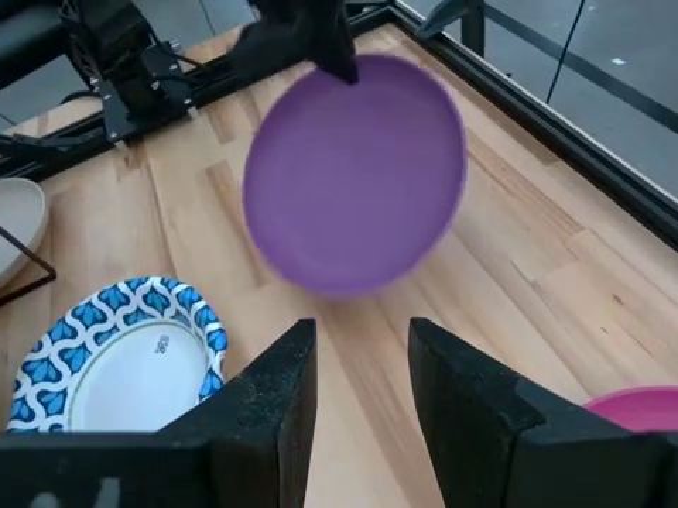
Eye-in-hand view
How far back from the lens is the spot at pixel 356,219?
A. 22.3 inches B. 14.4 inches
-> B
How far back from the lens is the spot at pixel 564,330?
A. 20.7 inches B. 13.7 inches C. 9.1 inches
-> B
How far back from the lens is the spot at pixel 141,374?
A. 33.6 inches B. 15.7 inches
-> B
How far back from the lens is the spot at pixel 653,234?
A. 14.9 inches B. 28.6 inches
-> A
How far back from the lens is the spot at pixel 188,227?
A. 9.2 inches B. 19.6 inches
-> B
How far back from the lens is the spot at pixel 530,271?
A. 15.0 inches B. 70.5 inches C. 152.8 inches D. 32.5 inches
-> A
